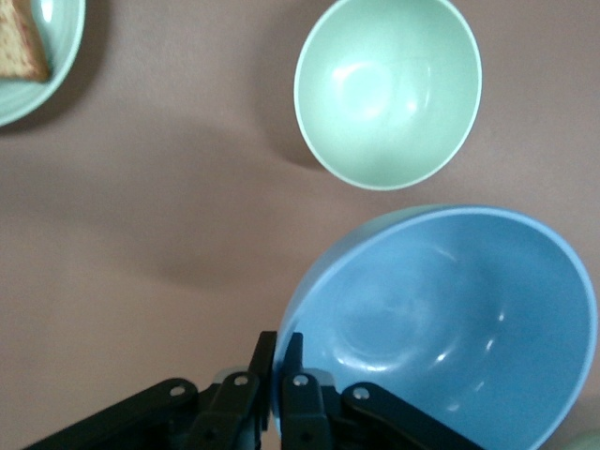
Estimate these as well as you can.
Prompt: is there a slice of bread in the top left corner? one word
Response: Yes

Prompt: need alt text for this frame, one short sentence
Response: A robot gripper holds the rim of a tilted bowl, with another bowl and a plate of bread nearby.

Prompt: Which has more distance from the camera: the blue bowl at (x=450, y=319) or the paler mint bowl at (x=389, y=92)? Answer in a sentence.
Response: The paler mint bowl is further away.

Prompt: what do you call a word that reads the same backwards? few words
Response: A palindrome

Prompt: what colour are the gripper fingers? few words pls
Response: Black

